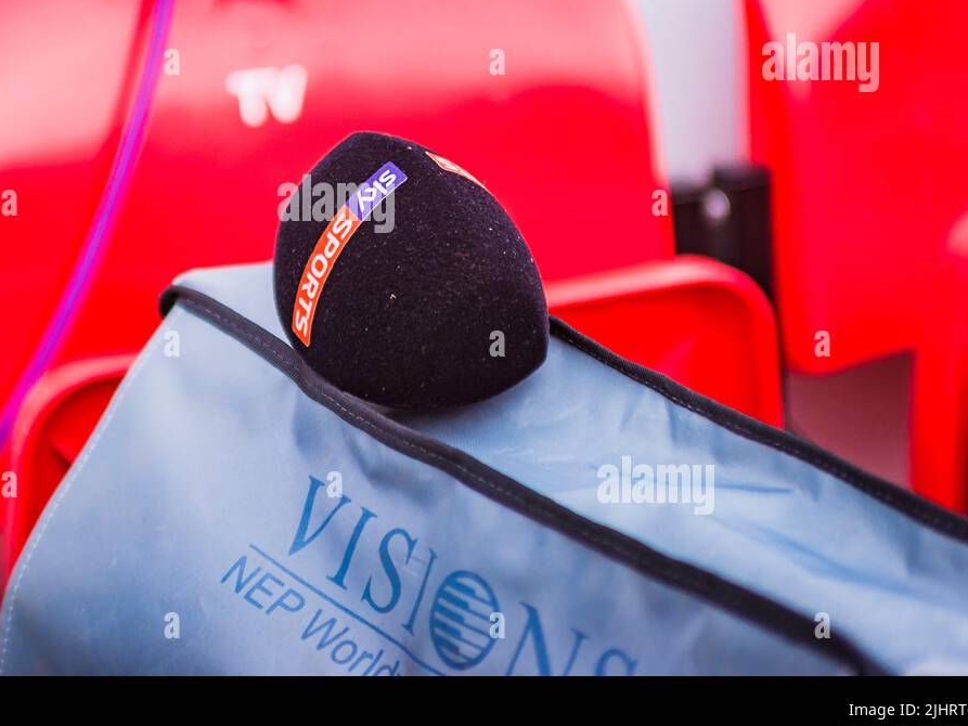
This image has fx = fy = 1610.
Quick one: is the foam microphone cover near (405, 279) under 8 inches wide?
yes
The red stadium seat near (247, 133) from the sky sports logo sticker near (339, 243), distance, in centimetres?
I'd say 26.0 centimetres.
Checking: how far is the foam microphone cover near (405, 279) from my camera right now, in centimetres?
That's 64.7 centimetres.
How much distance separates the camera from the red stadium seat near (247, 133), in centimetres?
It's 90.3 centimetres away.
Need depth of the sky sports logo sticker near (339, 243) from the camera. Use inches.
Around 25.9 inches.
